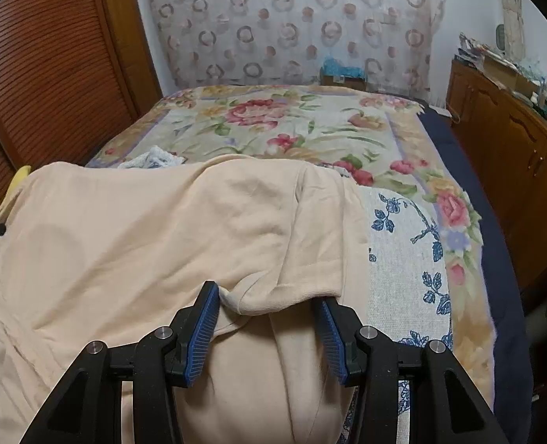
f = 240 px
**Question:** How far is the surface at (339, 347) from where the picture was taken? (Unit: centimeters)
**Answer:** ~7.3 cm

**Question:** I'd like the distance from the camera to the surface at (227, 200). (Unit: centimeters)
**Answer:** ~15.5 cm

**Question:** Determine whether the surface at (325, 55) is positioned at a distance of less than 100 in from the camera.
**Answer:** yes

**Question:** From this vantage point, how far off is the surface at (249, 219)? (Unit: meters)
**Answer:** ~0.147 m

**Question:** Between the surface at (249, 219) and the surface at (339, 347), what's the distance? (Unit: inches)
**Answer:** ~3.7 in

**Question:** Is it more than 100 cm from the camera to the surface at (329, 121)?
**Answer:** no

